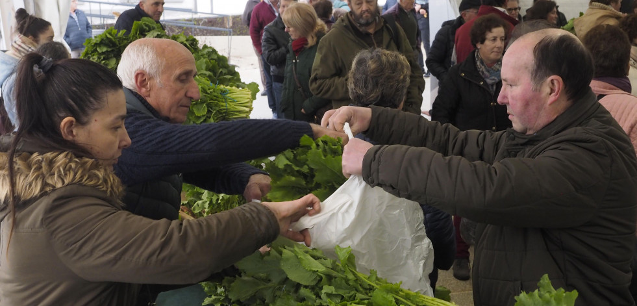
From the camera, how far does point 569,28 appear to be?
21.3 feet

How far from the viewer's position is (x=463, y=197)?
64.1 inches

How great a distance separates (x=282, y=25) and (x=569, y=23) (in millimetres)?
3169

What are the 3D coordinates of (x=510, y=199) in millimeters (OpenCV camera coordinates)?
(514, 123, 1614)

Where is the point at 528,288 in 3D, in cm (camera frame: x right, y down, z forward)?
(62, 40, 177)

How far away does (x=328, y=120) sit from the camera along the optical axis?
2395 mm

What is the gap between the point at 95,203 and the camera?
1.52 meters

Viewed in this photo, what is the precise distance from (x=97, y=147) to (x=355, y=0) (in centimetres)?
323

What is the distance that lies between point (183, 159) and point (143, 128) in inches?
7.1

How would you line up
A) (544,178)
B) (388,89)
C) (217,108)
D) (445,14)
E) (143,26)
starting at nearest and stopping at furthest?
(544,178) → (388,89) → (217,108) → (143,26) → (445,14)

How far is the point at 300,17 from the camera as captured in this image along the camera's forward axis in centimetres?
538

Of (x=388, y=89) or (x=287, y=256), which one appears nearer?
(x=287, y=256)

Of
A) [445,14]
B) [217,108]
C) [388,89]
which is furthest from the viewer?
[445,14]

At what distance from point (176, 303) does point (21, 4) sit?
5.57 meters

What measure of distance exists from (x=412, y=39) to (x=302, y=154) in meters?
4.34

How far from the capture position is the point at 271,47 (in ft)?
21.7

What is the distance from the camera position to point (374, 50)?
3.04 meters

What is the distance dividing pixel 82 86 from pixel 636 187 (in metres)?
1.62

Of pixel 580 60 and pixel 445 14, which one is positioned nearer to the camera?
pixel 580 60

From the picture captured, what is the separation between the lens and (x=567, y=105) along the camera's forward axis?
5.90 feet

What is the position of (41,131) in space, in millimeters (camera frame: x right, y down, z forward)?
(-735, -57, 1601)

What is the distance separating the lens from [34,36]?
5.77 meters

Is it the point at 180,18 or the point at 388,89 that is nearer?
the point at 388,89
